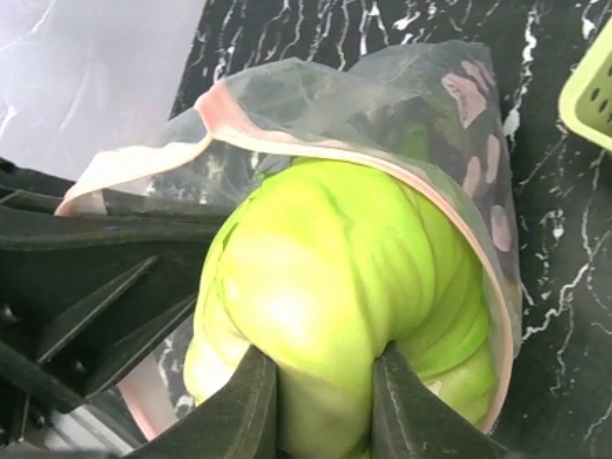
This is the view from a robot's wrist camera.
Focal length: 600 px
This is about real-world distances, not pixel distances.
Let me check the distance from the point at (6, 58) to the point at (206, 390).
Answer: 54.2cm
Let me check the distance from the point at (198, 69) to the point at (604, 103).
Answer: 43.8cm
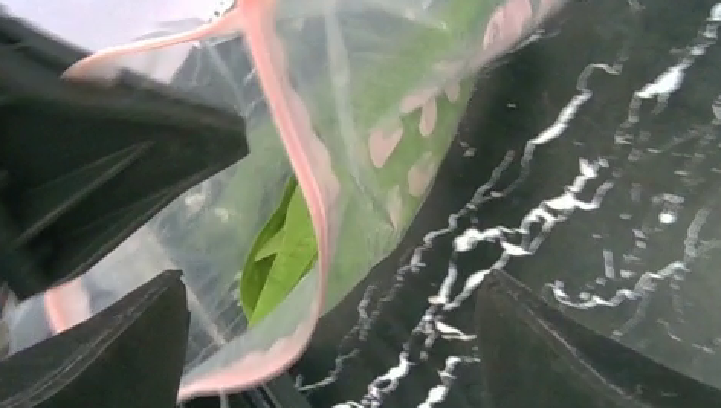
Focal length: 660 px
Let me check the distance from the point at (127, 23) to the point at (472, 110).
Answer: 36.8cm
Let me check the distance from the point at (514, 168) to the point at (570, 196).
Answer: 4.4cm
